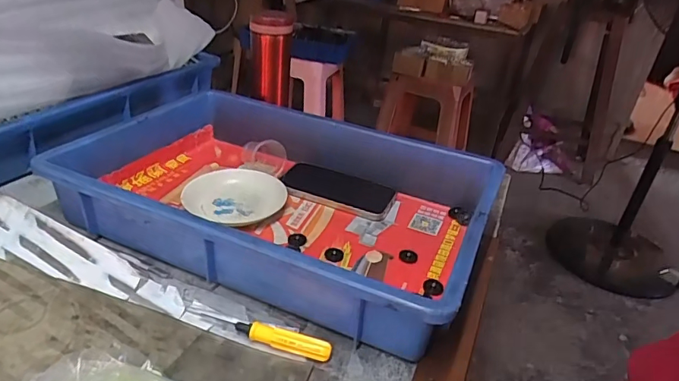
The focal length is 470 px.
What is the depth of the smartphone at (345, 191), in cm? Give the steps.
Opposite edges: (284, 173), (391, 207)
Real span across the view: about 14.7 cm
Span in the image = sqrt((391 - 284)^2 + (207 - 173)^2) = 112 px
Depth = focal length * real span / span in the image = 470 * 14.7 / 112 = 61.7 cm
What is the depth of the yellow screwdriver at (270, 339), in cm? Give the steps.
Opposite edges: (191, 311), (332, 352)
Real span across the view: about 12.5 cm
Span in the image = sqrt((332 - 191)^2 + (352 - 311)^2) = 147 px
Depth = focal length * real span / span in the image = 470 * 12.5 / 147 = 40.0 cm
